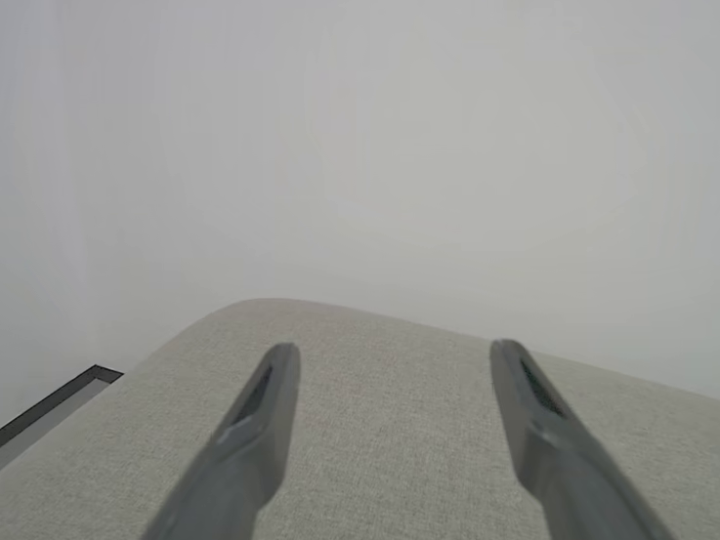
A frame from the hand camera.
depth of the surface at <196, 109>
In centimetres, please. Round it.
From the viewpoint of this photo, the surface at <196, 109> is 63cm away.

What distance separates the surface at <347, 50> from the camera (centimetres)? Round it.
The distance between the lens and the surface at <347, 50> is 54cm.

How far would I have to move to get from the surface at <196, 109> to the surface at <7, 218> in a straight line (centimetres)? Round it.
From the surface at <196, 109> to the surface at <7, 218> it is 32cm.

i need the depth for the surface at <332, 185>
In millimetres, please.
The surface at <332, 185> appears at a camera distance of 610mm.

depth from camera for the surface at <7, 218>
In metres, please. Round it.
The camera is separated from the surface at <7, 218> by 0.70m.

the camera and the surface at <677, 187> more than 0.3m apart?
Yep.

